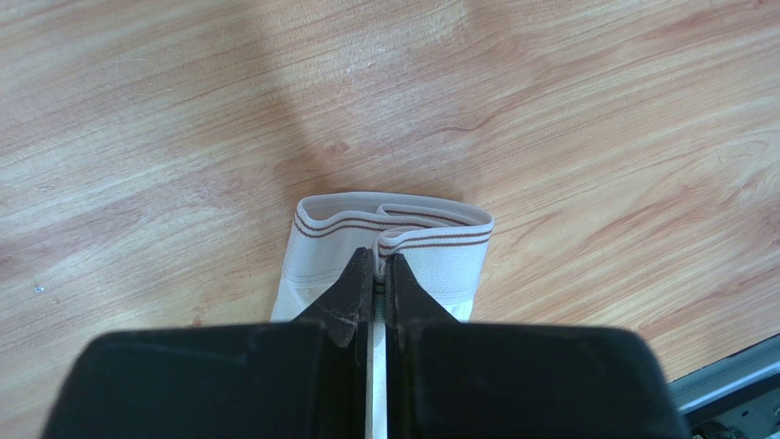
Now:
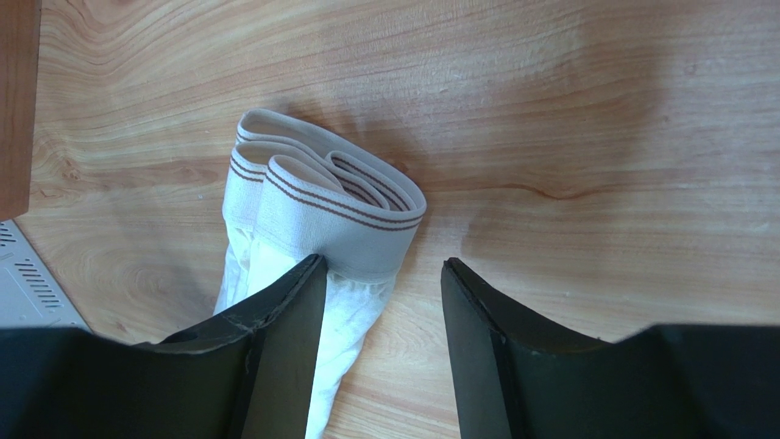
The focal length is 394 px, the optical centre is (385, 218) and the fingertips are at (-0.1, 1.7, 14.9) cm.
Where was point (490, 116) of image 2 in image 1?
[414, 78]
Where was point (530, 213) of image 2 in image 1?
[456, 148]
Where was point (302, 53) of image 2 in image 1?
[206, 54]
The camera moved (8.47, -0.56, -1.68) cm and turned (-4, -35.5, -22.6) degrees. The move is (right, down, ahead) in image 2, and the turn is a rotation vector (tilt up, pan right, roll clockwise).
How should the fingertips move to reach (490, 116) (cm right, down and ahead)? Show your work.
Same point in image 1: (414, 78)
Lens distortion: small
Corrected for the turn = (414, 78) rotated by (4, 35.5, 22.6) degrees = (803, 81)
Parallax in x = 803 - 490 = 313 px
Pixels from centre = 803 - 385 = 418 px
Depth = (focal length * move right - pixels from centre * move ahead) / parallax = (394 * 8.47 - 418 * (-1.68)) / 313 = (3337.18 - (-702.24)) / 313 = 4039.42 / 313 = 12.9 cm
Right of the camera = (x - centre x) * depth / focal length = (490 - 385) * 12.9 / 394 = 3.4 cm
Down from the camera = (y - centre y) * depth / focal length = (116 - 218) * 12.9 / 394 = -3.3 cm
Offset = (right, down, depth) - fingertips = (3.4, -3.3, 12.9) - (-0.1, 1.7, 14.9) = (3.5, -5.0, -2.0) cm
Would the fingertips close on that exact spot? no
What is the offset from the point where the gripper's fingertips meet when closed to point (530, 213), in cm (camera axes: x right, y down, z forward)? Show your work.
Same point in image 1: (456, 148)
Lens distortion: small
Corrected for the turn = (456, 148) rotated by (4, 35.5, 22.6) degrees = (830, 194)
Parallax in x = 830 - 530 = 300 px
Pixels from centre = 830 - 385 = 445 px
Depth = (focal length * move right - pixels from centre * move ahead) / parallax = (394 * 8.47 - 445 * (-1.68)) / 300 = (3337.18 - (-747.6)) / 300 = 4084.78 / 300 = 13.6 cm
Right of the camera = (x - centre x) * depth / focal length = (530 - 385) * 13.6 / 394 = 5.0 cm
Down from the camera = (y - centre y) * depth / focal length = (213 - 218) * 13.6 / 394 = -0.2 cm
Offset = (right, down, depth) - fingertips = (5.0, -0.2, 13.6) - (-0.1, 1.7, 14.9) = (5.1, -1.9, -1.3) cm
Would the fingertips close on that exact spot? no
